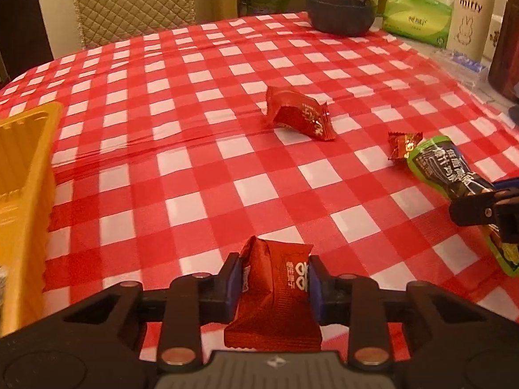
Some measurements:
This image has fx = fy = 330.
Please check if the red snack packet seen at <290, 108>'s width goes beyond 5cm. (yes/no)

no

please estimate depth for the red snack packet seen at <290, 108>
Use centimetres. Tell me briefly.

In camera coordinates, the red snack packet seen at <290, 108> has a depth of 28.3cm.

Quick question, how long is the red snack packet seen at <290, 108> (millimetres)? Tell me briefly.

From one end to the other, the red snack packet seen at <290, 108> is roughly 64mm.

